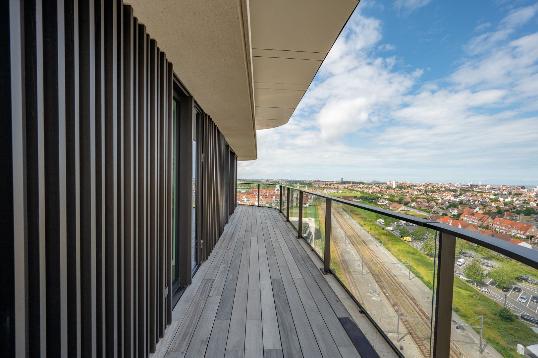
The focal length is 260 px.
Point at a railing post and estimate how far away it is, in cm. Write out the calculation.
Pixel: (444, 296)
Edges: (440, 357), (447, 233)
Span in the image = √((447 - 440)² + (357 - 233)²) = 124 px
Real span ≈ 74.0 cm
Depth = focal length × real span / span in the image = 260 × 74.0 / 124 = 155.2 cm
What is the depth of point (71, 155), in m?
1.220
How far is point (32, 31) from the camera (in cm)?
107.1
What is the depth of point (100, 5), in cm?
138.1
